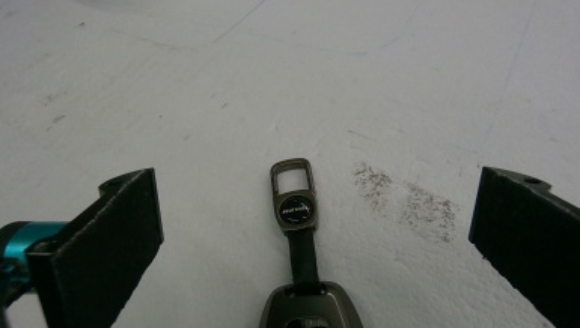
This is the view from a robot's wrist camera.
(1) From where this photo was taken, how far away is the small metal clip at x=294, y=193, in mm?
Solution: 158 mm from the camera.
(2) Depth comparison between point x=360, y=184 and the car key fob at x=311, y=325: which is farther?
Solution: Point x=360, y=184 lies farther out.
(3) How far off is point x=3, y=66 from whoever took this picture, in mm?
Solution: Estimated at 289 mm.
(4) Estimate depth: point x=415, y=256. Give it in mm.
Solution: Looks like 140 mm.
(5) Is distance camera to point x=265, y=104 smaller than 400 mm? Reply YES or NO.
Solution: YES
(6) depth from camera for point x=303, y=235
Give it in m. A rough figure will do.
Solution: Somewhere near 0.14 m.
